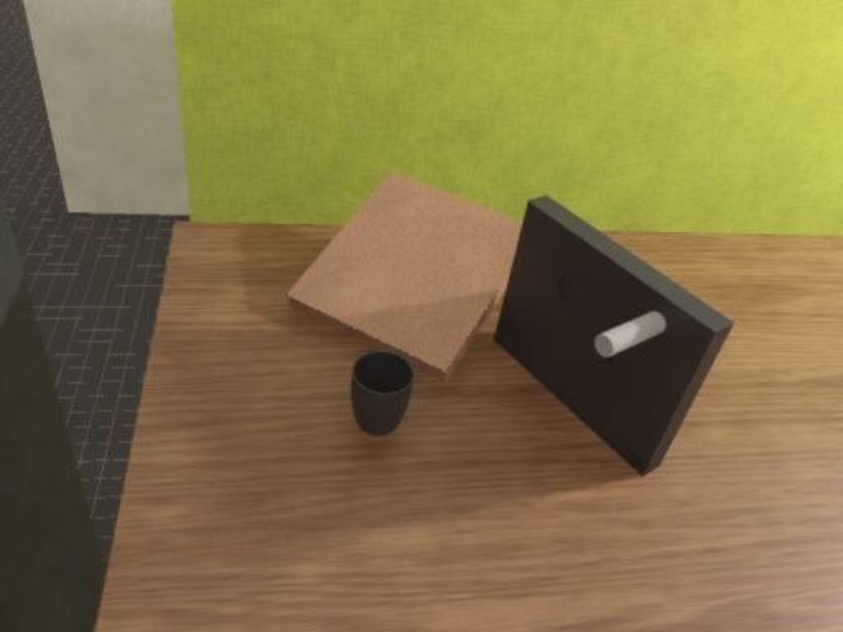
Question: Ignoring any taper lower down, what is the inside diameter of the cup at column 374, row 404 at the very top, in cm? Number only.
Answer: 5

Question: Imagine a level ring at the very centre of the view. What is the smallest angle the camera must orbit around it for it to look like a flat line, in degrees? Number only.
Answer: 38

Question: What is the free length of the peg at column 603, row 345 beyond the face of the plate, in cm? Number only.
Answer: 6

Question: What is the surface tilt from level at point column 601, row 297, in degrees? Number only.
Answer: 90

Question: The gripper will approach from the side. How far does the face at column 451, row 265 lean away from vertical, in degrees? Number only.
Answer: 70

